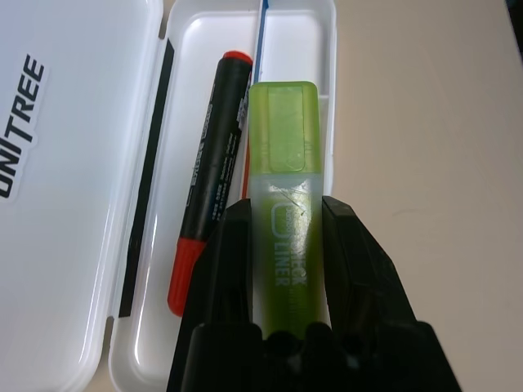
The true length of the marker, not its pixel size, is 0.13 metres.
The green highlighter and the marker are 0.05 metres apart.
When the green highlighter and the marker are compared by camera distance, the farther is the marker.
